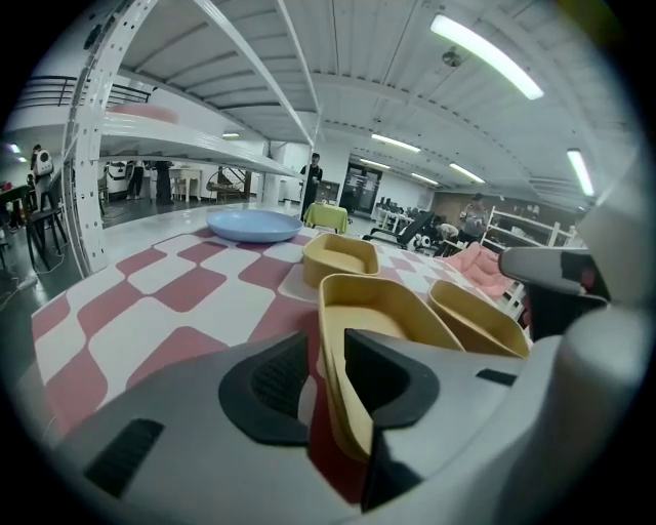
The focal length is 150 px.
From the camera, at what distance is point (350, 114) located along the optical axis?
2788 millimetres

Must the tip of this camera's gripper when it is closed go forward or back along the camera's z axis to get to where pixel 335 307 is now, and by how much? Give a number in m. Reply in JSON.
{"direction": "forward", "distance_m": 0.072}

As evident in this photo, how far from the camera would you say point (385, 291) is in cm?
18.7

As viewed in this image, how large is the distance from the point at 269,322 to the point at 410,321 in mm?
158

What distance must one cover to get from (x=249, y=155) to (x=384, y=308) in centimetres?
80.9

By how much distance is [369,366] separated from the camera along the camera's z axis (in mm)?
68

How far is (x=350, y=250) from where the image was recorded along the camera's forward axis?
348 millimetres

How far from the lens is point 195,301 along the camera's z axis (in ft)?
0.460

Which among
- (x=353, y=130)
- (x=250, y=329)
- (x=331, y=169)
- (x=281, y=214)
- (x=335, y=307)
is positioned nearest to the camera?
(x=250, y=329)

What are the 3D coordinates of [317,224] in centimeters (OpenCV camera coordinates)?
(-14.1, -56.5, 256.3)

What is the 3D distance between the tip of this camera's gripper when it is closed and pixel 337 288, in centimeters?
7.1

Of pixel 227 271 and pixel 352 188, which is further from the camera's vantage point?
pixel 352 188

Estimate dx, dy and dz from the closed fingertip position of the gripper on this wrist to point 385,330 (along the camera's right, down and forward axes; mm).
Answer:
(61, 31, 51)

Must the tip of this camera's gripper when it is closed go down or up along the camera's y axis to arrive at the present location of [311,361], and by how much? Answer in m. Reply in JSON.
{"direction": "down", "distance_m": 0.037}

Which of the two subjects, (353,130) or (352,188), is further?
(352,188)

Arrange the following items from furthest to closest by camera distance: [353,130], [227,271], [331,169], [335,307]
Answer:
[331,169] > [353,130] > [227,271] > [335,307]

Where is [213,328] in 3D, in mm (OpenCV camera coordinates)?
(-107, 68, 121)

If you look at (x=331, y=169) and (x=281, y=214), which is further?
(x=331, y=169)

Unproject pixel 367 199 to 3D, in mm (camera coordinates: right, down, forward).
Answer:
(1384, -1924, 4839)

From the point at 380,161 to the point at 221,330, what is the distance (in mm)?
5739

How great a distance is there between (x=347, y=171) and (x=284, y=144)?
3466 mm

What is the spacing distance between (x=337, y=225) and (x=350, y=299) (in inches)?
95.93

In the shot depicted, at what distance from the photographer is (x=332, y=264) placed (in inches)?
11.54

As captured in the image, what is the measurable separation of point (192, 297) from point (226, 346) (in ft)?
0.269

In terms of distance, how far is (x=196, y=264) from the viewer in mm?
201

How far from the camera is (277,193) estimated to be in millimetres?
2036

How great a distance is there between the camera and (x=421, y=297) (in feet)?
0.821
